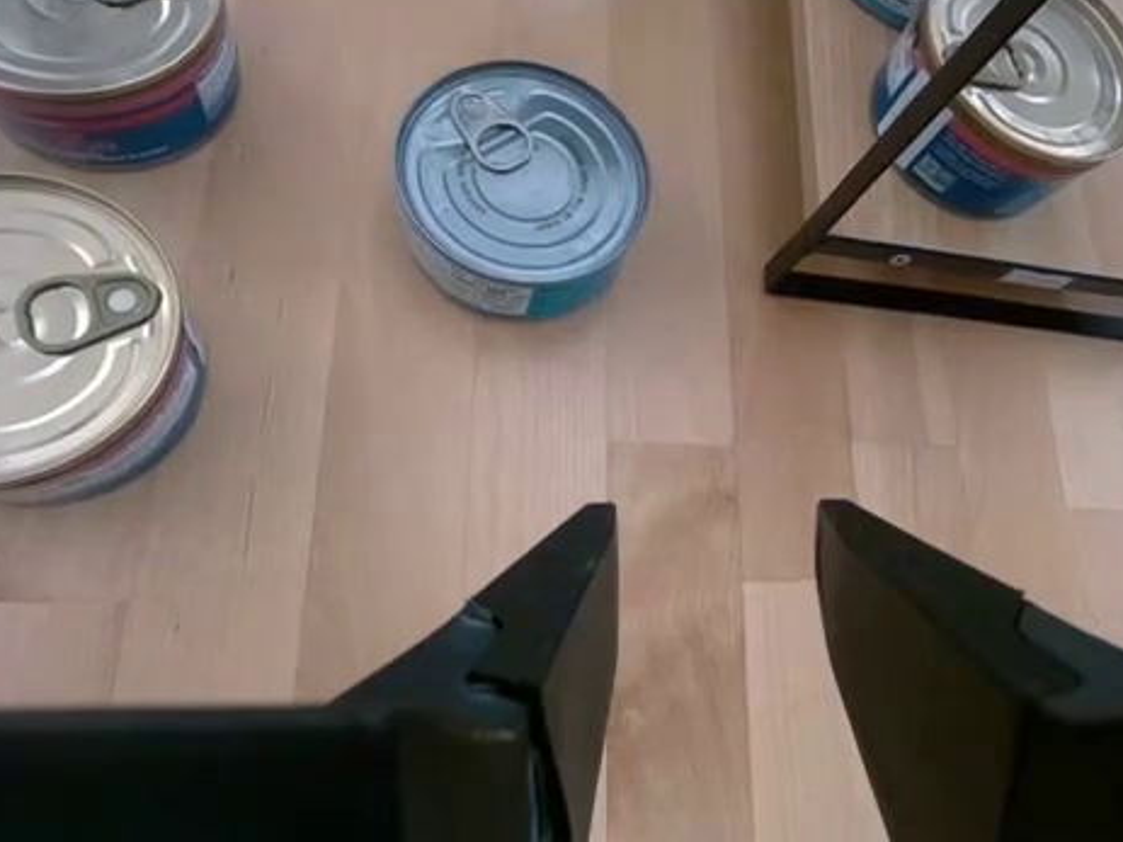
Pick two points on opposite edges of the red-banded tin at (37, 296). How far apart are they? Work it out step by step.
True span ≈ 8.8 cm
Endpoints: (37, 178), (37, 503)
Apparent span = 503 - 178 = 325 px
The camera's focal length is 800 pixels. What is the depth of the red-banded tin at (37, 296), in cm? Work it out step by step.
Distance from the camera = focal length × true span / apparent span = 800 × 8.8 / 325 = 21.7 cm
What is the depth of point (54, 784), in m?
0.037
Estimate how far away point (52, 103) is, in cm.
22.6
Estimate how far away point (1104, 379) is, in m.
0.338
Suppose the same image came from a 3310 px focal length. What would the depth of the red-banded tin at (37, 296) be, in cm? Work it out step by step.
Distance from the camera = focal length × true span / apparent span = 3310 × 8.8 / 325 = 89.6 cm
